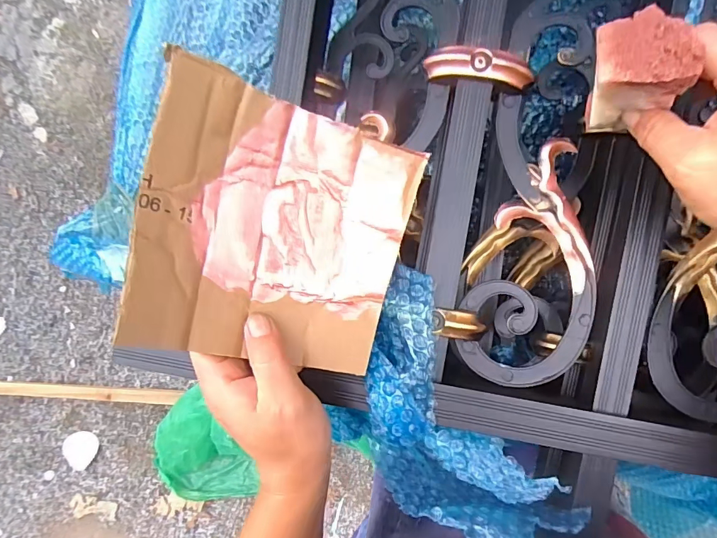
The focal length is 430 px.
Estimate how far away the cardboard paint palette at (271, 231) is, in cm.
26.4
